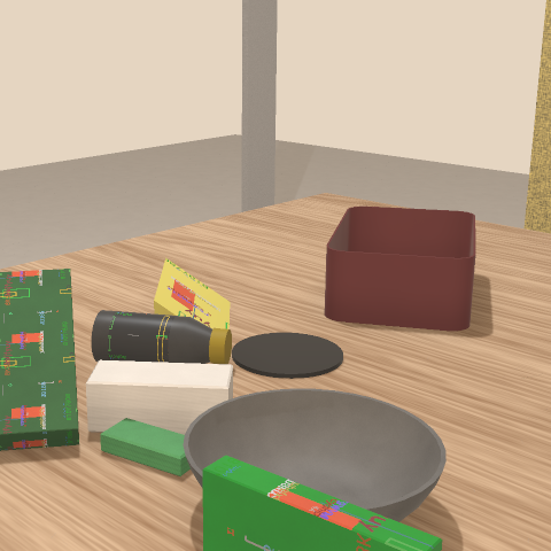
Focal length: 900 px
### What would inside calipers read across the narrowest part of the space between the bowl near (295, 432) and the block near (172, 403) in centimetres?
2.8 centimetres

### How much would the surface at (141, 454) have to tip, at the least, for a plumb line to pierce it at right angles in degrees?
89°

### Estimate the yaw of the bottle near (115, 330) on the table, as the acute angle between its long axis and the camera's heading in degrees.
80°

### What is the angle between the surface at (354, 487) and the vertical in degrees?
85°

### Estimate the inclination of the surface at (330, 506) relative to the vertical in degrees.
90°

